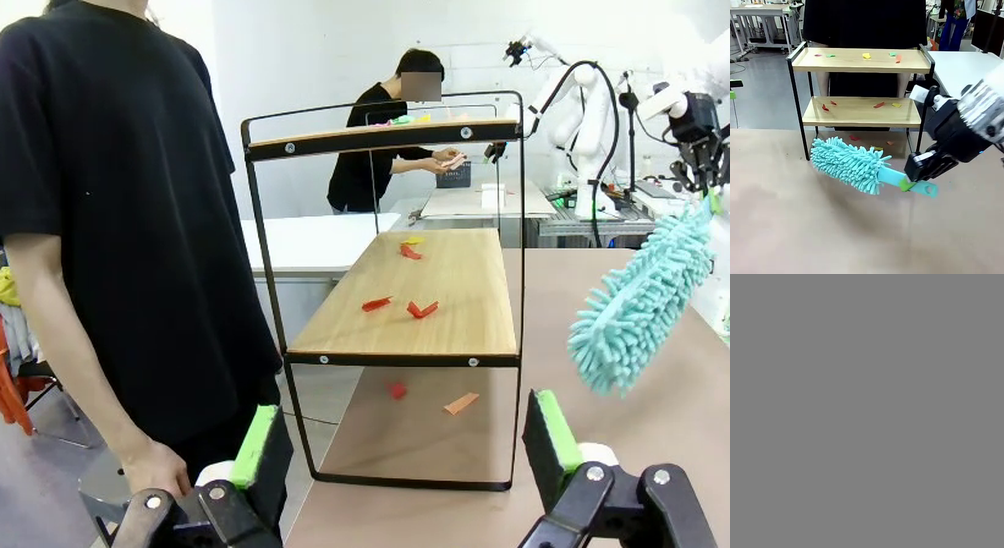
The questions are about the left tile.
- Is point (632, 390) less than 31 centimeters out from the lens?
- no
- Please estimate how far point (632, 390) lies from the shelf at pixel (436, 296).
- 30.9 centimeters
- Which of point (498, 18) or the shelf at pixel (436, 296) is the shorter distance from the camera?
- the shelf at pixel (436, 296)
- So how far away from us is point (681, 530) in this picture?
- 6.2 centimeters
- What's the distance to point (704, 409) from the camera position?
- 42.7 centimeters
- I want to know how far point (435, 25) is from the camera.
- 304.2 centimeters
